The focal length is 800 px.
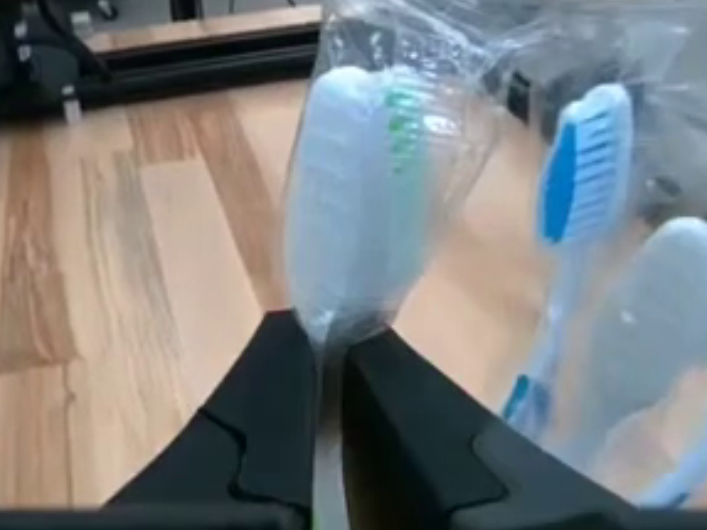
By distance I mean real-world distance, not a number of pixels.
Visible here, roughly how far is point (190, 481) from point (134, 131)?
53.9 centimetres

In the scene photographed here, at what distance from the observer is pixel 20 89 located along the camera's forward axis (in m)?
0.57

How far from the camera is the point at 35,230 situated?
460 millimetres

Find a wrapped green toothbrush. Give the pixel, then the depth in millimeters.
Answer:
(348, 195), 86 millimeters

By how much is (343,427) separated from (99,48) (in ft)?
2.18

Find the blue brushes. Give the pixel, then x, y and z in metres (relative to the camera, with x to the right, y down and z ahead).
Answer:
[580,220], at (0.040, -0.008, 0.151)

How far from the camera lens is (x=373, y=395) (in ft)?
0.27

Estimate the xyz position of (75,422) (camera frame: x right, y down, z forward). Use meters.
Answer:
(-0.121, 0.069, 0.339)

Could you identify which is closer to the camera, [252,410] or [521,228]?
[252,410]

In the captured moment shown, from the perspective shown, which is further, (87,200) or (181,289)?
(87,200)

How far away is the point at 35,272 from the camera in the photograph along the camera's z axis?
0.43m

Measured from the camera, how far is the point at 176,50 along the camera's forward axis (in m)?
0.65

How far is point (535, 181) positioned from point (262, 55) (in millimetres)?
257

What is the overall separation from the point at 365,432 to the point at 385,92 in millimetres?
35

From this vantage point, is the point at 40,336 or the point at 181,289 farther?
the point at 181,289

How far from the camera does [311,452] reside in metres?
0.07

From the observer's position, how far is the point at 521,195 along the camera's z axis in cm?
49.7

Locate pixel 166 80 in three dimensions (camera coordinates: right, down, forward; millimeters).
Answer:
(-148, -146, 612)

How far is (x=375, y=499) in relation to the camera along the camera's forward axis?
8.0cm
